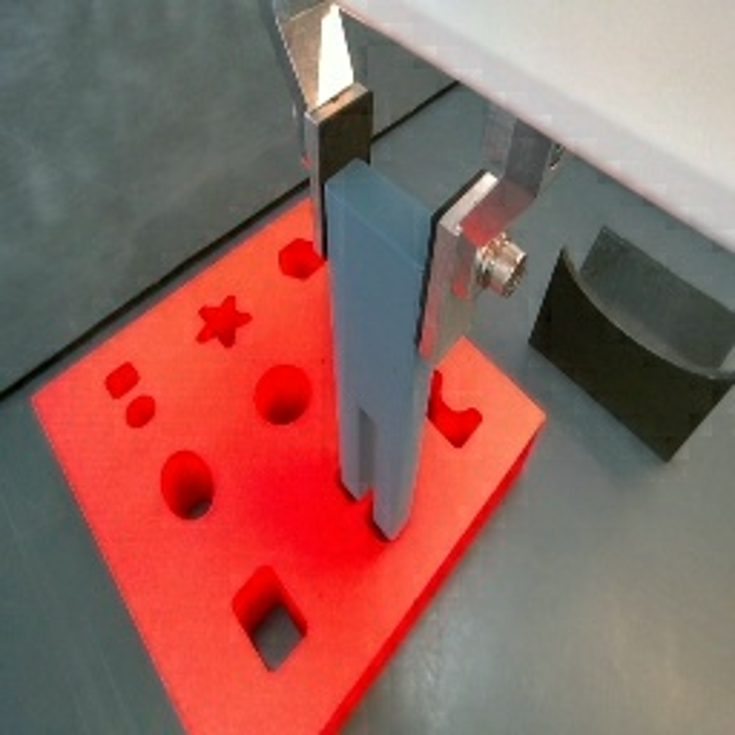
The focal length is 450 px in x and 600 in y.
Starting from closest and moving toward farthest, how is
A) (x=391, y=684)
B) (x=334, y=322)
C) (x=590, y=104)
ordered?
(x=590, y=104)
(x=334, y=322)
(x=391, y=684)

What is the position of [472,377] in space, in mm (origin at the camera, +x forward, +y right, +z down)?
(288, 73, 3)

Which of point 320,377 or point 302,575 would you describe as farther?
point 320,377

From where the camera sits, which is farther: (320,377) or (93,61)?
(93,61)

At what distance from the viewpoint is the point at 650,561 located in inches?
11.19

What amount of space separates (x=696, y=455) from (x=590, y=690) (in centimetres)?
16.0

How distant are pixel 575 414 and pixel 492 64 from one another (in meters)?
0.307

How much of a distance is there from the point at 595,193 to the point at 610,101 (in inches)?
18.53

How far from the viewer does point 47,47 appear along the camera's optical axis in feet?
1.105

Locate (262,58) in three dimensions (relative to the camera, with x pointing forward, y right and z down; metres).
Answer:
(0.425, -0.091, -0.223)

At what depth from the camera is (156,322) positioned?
0.307m

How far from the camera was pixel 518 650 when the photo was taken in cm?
25.9

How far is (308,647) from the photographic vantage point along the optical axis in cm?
21.2

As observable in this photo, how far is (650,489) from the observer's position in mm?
307

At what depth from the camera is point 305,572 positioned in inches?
8.99

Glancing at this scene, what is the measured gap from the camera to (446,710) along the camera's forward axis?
244 mm

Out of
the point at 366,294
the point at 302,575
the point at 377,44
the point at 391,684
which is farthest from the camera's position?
the point at 377,44

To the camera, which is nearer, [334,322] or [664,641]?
[334,322]

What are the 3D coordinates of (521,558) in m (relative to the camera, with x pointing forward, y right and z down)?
(0.284, 0.103, 0.090)

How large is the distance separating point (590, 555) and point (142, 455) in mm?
279

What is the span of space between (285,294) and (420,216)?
20.5 centimetres

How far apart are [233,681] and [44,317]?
0.267m

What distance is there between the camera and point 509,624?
0.266 metres
